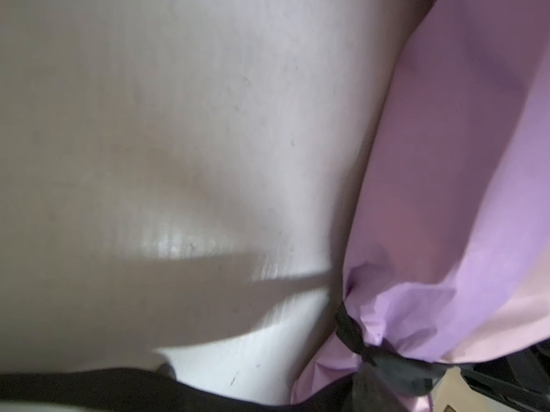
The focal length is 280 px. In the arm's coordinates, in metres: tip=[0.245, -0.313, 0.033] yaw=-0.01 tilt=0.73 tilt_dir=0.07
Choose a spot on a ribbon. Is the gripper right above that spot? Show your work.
Ribbon: at (82, 387)
Spot straight below the gripper: (224, 341)
Offset right in the image ≈ -0.044 m
Offset up in the image ≈ 0.019 m (measured parallel to the ground, though from here the point appears below the landing spot)
Image right, in the arm's axes = (cos(yaw), sin(yaw)) = (cos(-0.01), sin(-0.01)) = (1.000, -0.010)
Image up, in the arm's axes = (-sin(yaw), cos(yaw)) = (0.010, 1.000)
Move = offset right × image right + offset up × image up = -0.044 × (1.000, -0.010) + 0.019 × (0.010, 1.000) = (-0.044, 0.019) m
Target = tip + move = (0.245, -0.313) + (-0.044, 0.019) = (0.201, -0.294) m
Length of the move = √((-0.044)² + 0.019²) = 0.048 m
Lined up (within 0.02 m)? 0.048 ≥ 0.02, so no
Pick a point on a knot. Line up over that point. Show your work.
Knot: at (386, 362)
Spot straight below the gripper: (224, 341)
Offset right in the image ≈ 0.051 m
Offset up in the image ≈ -0.013 m
Image right, in the arm's axes = (cos(yaw), sin(yaw)) = (cos(-0.01), sin(-0.01)) = (1.000, -0.010)
Image up, in the arm's axes = (-sin(yaw), cos(yaw)) = (0.010, 1.000)
Move = offset right × image right + offset up × image up = 0.051 × (1.000, -0.010) + (-0.013) × (0.010, 1.000) = (0.051, -0.014) m
Target = tip + move = (0.245, -0.313) + (0.051, -0.014) = (0.296, -0.327) m
Length of the move = √(0.051² + (-0.014)²) = 0.053 m
Already lined up (within 0.02 m)? 0.053 ≥ 0.02, so no
